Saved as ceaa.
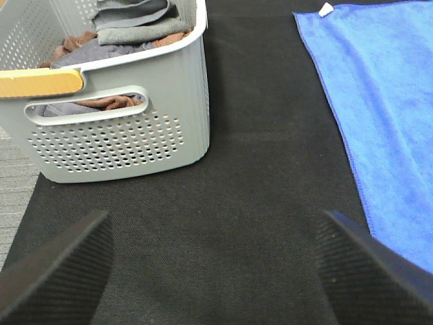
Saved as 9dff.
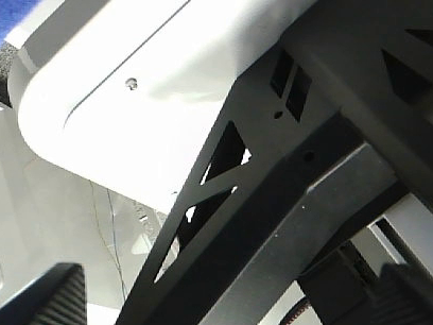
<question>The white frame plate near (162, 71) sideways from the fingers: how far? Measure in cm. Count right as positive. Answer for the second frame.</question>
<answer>-5.0</answer>
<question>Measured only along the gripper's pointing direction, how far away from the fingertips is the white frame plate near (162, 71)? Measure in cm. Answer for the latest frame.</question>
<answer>29.7</answer>
